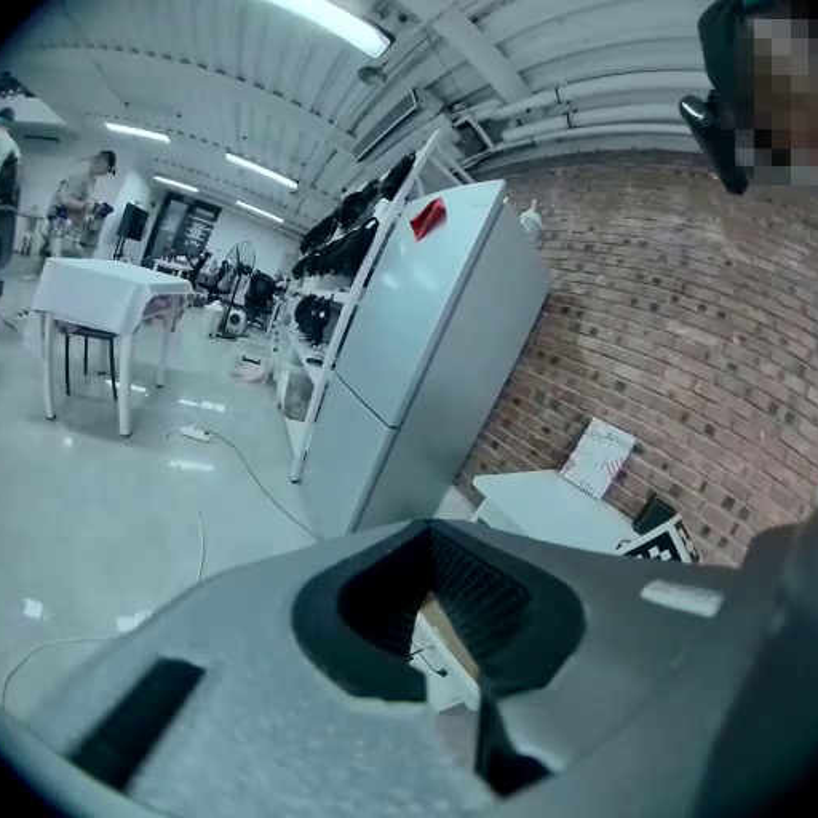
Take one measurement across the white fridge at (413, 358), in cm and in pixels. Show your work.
True span ≈ 69.3 cm
Opposite edges: (350, 329), (496, 397)
Span in the image = √((496 − 350)² + (397 − 329)²) = 161 px
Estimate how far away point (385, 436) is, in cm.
74.4
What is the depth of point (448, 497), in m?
1.222
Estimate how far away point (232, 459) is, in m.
1.103
